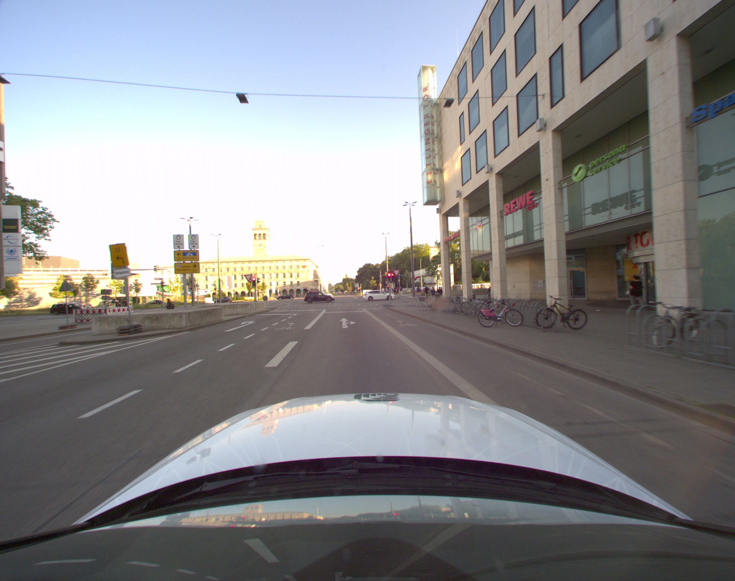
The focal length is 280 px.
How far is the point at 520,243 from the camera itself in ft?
71.2

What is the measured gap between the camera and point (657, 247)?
9.40 m

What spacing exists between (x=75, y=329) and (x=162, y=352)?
49.8 ft

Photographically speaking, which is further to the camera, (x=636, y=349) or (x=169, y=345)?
(x=169, y=345)

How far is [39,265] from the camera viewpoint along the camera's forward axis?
28.5m

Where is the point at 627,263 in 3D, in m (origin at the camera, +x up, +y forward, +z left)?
(1.87, 20.46, -18.99)

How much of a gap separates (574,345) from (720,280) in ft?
29.7

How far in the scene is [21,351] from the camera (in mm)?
8801

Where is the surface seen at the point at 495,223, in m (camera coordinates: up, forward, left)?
(4.48, 19.10, -8.53)

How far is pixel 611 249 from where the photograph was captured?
2102 centimetres

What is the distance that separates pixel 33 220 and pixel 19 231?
1607 cm

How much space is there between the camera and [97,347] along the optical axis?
8639mm

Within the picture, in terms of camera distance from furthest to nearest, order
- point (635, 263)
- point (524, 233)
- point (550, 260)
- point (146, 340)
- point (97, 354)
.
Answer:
point (524, 233)
point (635, 263)
point (550, 260)
point (146, 340)
point (97, 354)

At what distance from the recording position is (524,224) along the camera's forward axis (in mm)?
21044

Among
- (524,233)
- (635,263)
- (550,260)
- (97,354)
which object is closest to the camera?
(97,354)

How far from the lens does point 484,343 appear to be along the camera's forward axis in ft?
25.2

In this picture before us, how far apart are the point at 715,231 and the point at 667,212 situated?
3473mm

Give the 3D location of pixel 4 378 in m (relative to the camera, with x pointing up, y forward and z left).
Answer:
(-1.73, 5.36, 7.18)

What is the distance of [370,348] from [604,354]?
518 cm

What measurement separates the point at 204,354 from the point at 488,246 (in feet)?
82.9

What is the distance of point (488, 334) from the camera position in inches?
333

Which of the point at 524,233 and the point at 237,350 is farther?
the point at 524,233

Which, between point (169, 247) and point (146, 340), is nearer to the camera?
point (146, 340)
